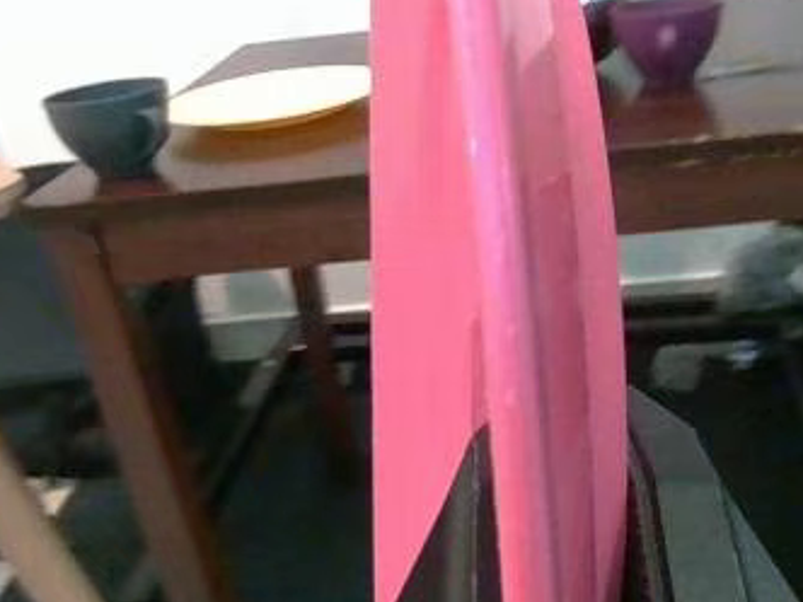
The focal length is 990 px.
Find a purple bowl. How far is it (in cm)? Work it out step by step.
Pixel: (668, 32)
Edge pixels: (620, 41), (712, 41)
Apparent span = 712 − 620 = 92 px
Physical span ≈ 7.4 cm
Depth = focal length × physical span ÷ apparent span = 990 × 7.4 ÷ 92 = 79.6 cm
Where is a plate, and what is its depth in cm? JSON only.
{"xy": [303, 93], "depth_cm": 89.0}
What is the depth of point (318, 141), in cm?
80.5
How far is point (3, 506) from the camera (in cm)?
80.6
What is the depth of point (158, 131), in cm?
76.5
